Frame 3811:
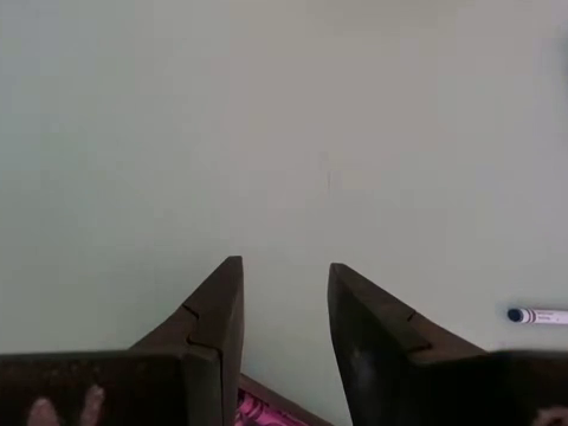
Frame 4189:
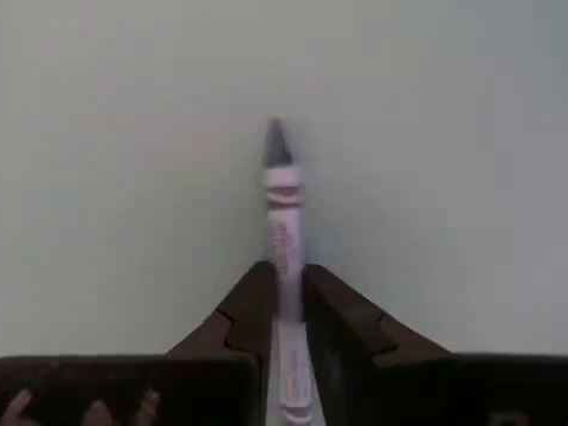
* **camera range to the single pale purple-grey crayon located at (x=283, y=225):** 0.103 m.
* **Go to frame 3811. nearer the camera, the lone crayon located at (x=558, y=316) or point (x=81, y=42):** Point (x=81, y=42).
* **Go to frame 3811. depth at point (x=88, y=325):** 0.170 m.
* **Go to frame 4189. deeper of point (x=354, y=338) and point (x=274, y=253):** Point (x=274, y=253).
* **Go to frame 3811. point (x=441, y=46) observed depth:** 0.232 m.
